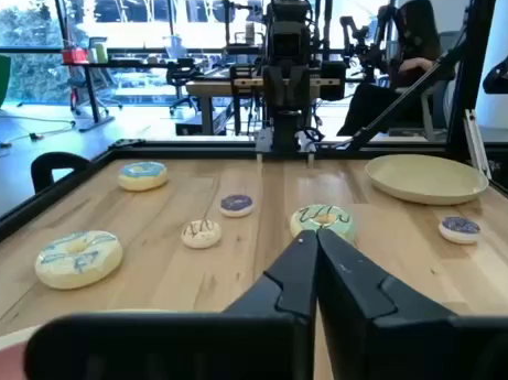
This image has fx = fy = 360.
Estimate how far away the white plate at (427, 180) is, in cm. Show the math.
Actual size ≈ 19.3 cm
Opposite edges: (367, 172), (486, 187)
Size in pixels = √((486 - 367)² + (187 - 172)²) = 120 px
Depth = focal length × actual size / size in pixels = 360 × 19.3 / 120 = 57.9 cm
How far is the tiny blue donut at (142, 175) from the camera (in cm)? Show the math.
Actual size ≈ 7.7 cm
Opposite edges: (119, 176), (166, 176)
Size in pixels = 166 - 119 = 47 px
Depth = focal length × actual size / size in pixels = 360 × 7.7 / 47 = 59.0 cm
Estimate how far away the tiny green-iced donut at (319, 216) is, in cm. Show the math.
Actual size ≈ 7.8 cm
Opposite edges: (291, 218), (354, 225)
Size in pixels = √((354 - 291)² + (225 - 218)²) = 63 px
Depth = focal length × actual size / size in pixels = 360 × 7.8 / 63 = 44.6 cm
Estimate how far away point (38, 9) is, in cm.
422.4
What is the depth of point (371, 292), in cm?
6.7
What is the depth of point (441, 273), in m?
0.390
